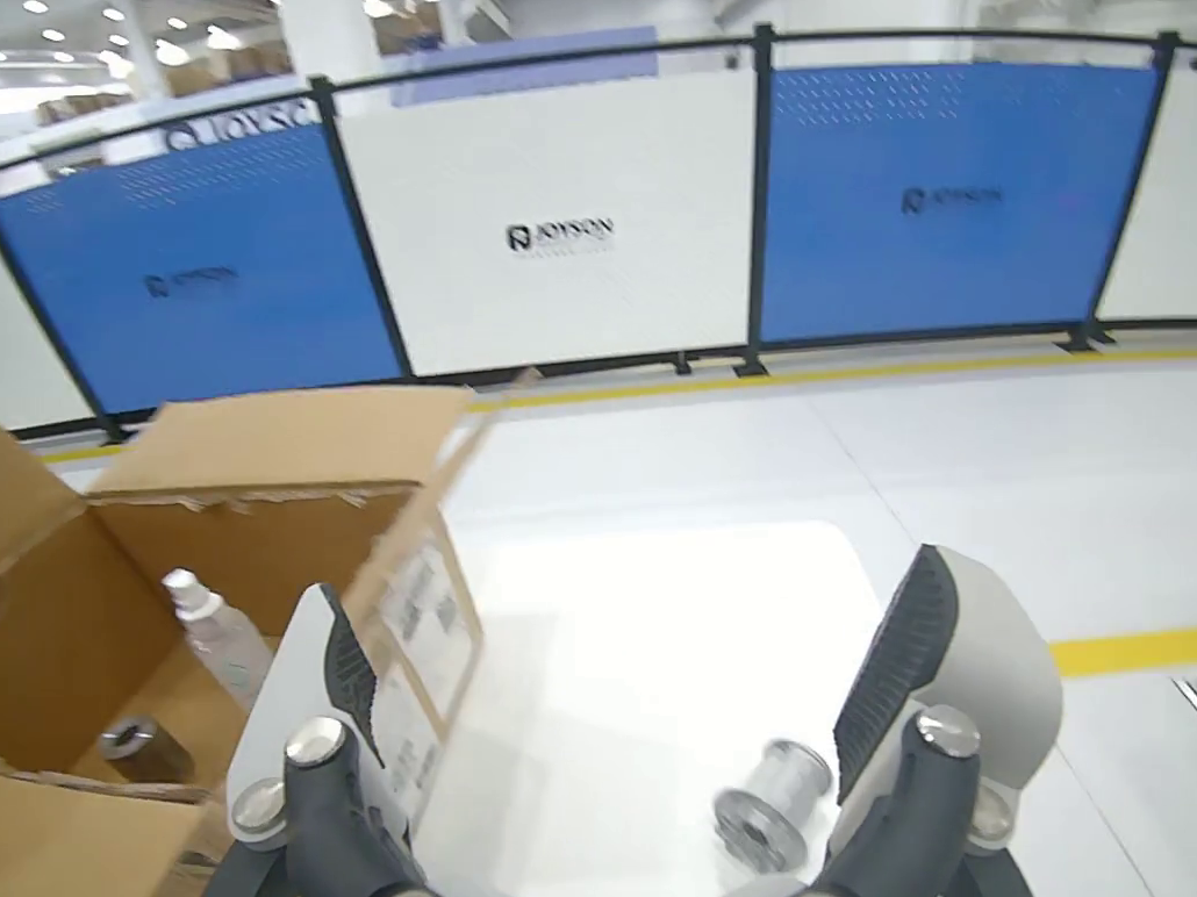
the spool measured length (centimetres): 7
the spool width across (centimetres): 5
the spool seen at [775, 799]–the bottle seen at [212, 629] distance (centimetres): 37
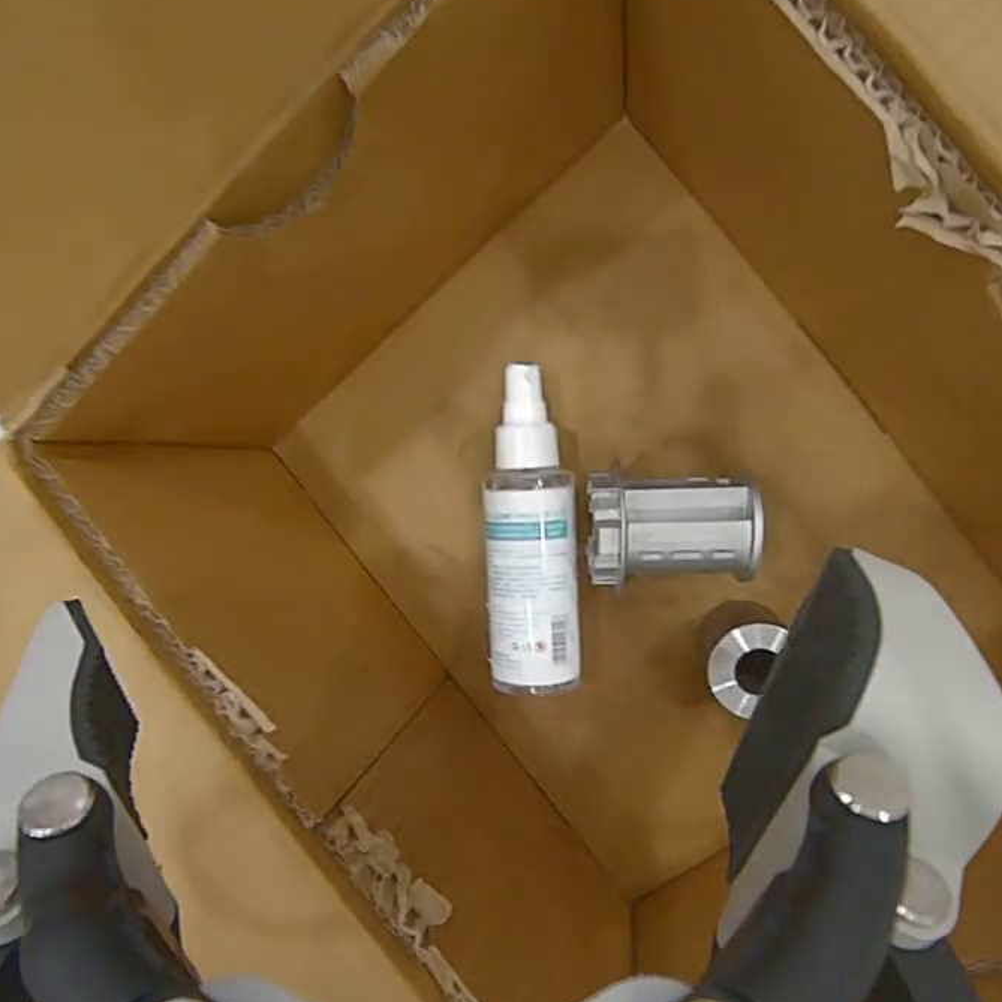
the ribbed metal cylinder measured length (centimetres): 7
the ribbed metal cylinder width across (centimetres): 4
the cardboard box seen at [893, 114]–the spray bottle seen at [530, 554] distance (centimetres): 19
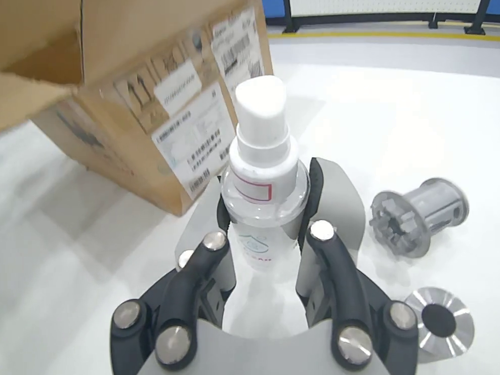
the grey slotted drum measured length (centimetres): 8
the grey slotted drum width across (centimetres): 5
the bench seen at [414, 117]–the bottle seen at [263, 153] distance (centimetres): 33
